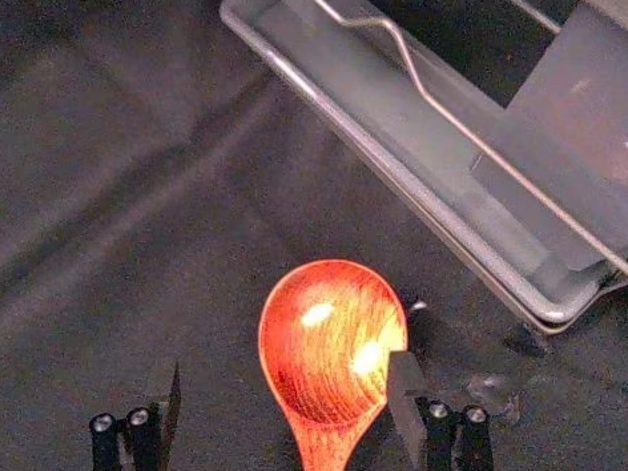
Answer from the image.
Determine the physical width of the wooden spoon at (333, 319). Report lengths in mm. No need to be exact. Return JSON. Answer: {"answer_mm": 57}
